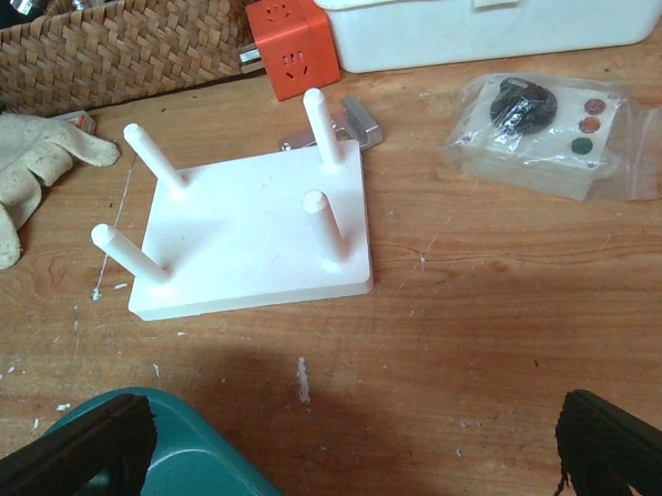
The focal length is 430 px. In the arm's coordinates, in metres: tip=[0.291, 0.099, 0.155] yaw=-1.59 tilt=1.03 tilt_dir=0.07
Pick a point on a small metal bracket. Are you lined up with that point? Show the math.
Small metal bracket: pixel (353, 122)
Spot straight below the gripper: (402, 479)
Gap right in the picture ≈ -0.022 m
Gap up in the picture ≈ 0.242 m
Picture right, in the arm's axes = (cos(yaw), sin(yaw)) = (cos(-1.59), sin(-1.59)) = (-0.019, -1.000)
Picture up, in the arm's axes = (-sin(yaw), cos(yaw)) = (1.000, -0.019)
Move = gap right × picture right + gap up × picture up = -0.022 × (-0.019, -1.000) + 0.242 × (1.000, -0.019) = (0.242, 0.017) m
New position = tip + move = (0.291, 0.099) + (0.242, 0.017) = (0.533, 0.116) m
Distance to move = √(0.242² + 0.017²) = 0.243 m
Lined up (within 0.02 m)? 0.243 ≥ 0.02, so no
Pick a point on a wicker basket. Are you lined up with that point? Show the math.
Wicker basket: pixel (114, 52)
Spot straight below the gripper: (402, 479)
Gap right in the picture ≈ -0.220 m
Gap up in the picture ≈ 0.322 m
Picture right, in the arm's axes = (cos(yaw), sin(yaw)) = (cos(-1.59), sin(-1.59)) = (-0.019, -1.000)
Picture up, in the arm's axes = (-sin(yaw), cos(yaw)) = (1.000, -0.019)
Move = gap right × picture right + gap up × picture up = -0.220 × (-0.019, -1.000) + 0.322 × (1.000, -0.019) = (0.326, 0.214) m
New position = tip + move = (0.291, 0.099) + (0.326, 0.214) = (0.617, 0.313) m
Distance to move = √(0.326² + 0.214²) = 0.390 m
Lined up (within 0.02 m)? 0.390 ≥ 0.02, so no
